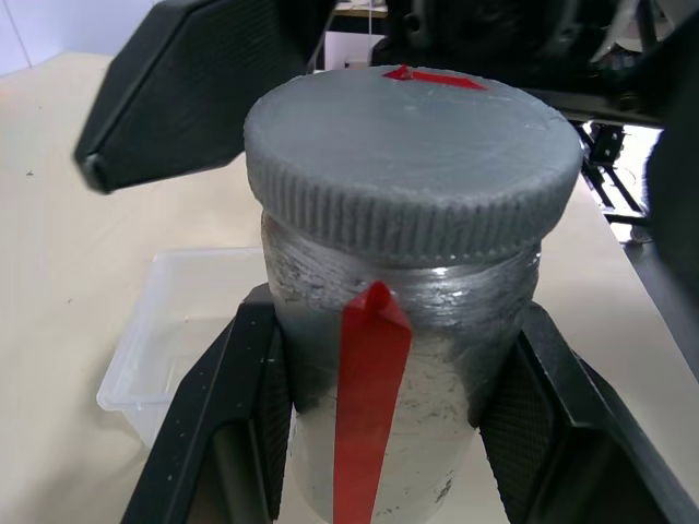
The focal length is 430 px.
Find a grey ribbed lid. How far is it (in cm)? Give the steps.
Position in the image: (476, 155)
Endpoints: (245, 145), (573, 187)
Span in pixels = √((573 − 245)² + (187 − 145)²) = 331 px
Physical span ≈ 4.4 cm
Depth = focal length × physical span / span in pixels = 430 × 4.4 / 331 = 5.7 cm
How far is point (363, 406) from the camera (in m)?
0.07
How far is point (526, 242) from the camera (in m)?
0.06
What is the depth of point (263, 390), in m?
0.06
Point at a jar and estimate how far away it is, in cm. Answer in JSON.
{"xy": [428, 161], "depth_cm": 5.5}
